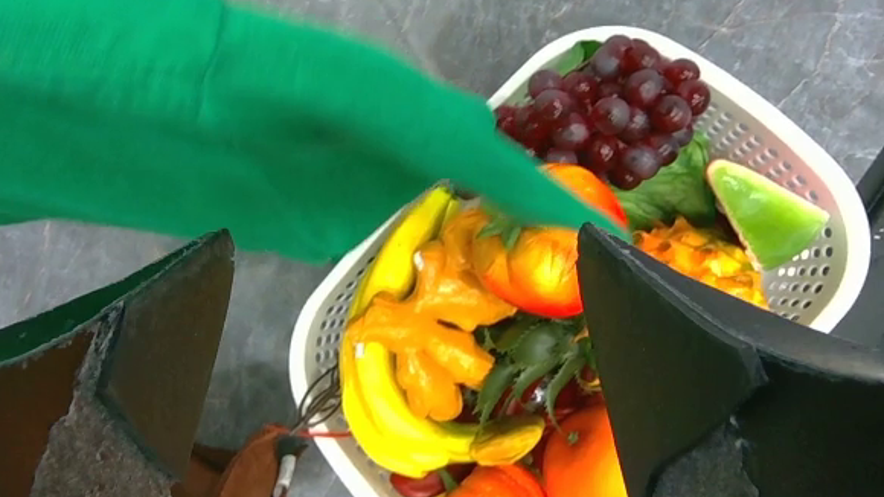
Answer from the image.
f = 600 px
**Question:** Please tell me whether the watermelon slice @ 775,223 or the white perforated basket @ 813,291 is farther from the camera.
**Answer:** white perforated basket

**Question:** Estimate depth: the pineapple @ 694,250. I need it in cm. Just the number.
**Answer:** 31.5

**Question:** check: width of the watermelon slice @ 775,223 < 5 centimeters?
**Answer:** yes

